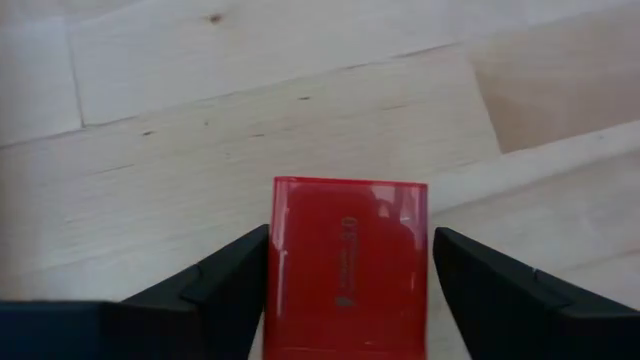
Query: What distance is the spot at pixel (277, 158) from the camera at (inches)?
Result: 4.7in
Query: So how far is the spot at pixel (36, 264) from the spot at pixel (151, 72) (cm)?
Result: 8.0cm
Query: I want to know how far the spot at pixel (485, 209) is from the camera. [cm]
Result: 11.9cm
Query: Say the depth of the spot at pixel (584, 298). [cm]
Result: 6.1cm
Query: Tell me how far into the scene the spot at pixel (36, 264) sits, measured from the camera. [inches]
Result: 4.4in
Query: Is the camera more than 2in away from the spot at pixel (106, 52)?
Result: Yes
